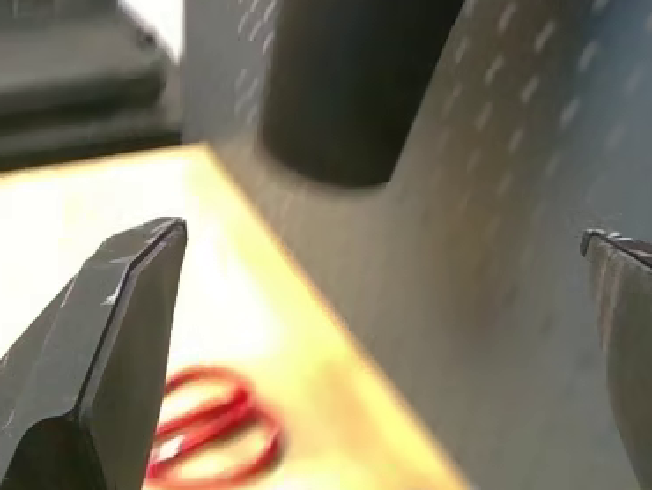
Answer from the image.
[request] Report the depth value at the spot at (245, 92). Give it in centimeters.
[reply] 57.6 cm
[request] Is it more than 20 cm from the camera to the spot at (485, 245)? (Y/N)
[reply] Y
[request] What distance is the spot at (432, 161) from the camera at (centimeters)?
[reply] 37.5 cm
